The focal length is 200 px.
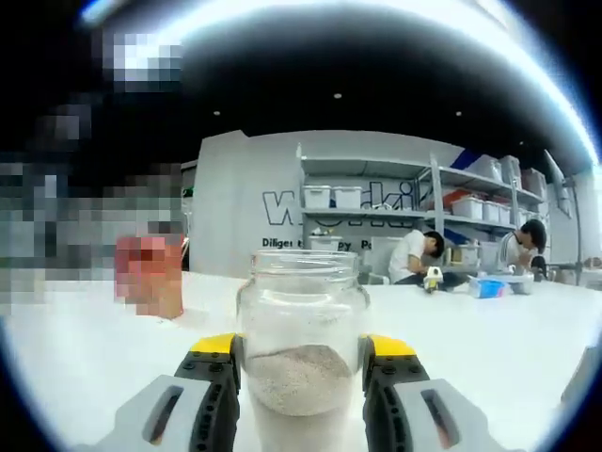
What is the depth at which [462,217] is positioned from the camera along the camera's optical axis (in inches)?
70.91

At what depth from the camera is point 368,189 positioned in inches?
94.43

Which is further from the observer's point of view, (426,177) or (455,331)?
(426,177)

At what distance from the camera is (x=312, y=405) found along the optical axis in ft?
0.258

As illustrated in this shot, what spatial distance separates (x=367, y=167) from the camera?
203.4cm

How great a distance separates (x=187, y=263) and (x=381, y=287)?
271.6 centimetres

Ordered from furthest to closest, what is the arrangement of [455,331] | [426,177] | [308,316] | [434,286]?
[426,177], [434,286], [455,331], [308,316]

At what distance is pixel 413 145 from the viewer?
231.5 cm

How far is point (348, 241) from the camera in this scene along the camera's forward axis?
244.6 cm

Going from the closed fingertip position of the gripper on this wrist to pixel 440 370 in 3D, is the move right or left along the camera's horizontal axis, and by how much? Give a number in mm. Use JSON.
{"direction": "right", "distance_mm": 184}

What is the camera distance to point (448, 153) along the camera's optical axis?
222.5 cm

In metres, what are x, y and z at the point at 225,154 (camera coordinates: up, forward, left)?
(1.298, 2.545, 1.121)

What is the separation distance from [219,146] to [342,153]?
5.935 feet

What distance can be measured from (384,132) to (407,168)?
933mm

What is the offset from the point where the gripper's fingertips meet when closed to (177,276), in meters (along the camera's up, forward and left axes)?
(-0.015, 0.242, 0.284)

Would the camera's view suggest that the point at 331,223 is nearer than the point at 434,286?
No

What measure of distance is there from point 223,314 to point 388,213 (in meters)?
1.776

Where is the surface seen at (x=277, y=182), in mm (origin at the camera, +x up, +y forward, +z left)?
(837, 2603, 330)

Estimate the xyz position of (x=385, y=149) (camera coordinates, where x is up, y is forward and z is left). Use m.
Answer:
(1.321, 2.383, -1.155)

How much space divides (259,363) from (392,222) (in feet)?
8.468

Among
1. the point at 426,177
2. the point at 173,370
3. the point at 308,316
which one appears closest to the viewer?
the point at 308,316

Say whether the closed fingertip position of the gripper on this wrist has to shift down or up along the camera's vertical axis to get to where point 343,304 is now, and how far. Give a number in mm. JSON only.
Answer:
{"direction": "up", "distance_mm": 29}

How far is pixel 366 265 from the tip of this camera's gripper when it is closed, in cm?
178.6

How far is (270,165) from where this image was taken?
2621 millimetres

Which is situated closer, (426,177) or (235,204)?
(426,177)

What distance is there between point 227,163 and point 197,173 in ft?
1.741

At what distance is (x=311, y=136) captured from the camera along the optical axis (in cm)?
254.3
